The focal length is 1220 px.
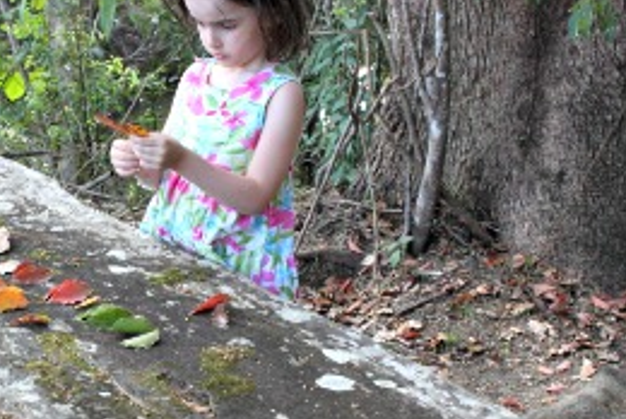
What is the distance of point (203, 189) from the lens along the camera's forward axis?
9.02 ft

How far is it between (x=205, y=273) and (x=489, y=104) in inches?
106

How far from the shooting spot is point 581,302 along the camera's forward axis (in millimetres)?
4815

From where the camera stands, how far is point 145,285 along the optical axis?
2521mm

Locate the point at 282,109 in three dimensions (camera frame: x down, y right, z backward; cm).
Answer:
(-23, -7, -288)

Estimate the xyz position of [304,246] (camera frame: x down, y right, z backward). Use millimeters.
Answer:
(167, -39, -5475)

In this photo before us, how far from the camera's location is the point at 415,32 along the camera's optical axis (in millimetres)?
5214

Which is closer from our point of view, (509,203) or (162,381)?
(162,381)

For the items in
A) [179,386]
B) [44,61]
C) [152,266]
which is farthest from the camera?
[44,61]

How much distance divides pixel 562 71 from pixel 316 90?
4.54ft

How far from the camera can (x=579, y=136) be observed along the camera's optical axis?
4.91 m

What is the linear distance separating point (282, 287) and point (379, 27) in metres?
2.46

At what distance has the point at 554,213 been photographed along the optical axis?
16.4ft

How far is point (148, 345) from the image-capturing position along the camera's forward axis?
2167 mm

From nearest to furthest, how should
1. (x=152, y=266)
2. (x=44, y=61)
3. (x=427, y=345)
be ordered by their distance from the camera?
1. (x=152, y=266)
2. (x=427, y=345)
3. (x=44, y=61)

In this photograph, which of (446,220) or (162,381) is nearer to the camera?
(162,381)

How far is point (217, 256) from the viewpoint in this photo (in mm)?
3105

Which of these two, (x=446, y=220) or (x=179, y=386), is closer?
(x=179, y=386)

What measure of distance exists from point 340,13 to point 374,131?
0.65 m

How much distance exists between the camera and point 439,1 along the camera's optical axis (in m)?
5.03

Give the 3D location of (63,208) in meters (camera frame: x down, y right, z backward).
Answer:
(-0.01, -0.64, -3.12)

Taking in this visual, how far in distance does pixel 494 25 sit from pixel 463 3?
6.5 inches

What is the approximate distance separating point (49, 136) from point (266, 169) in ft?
13.8
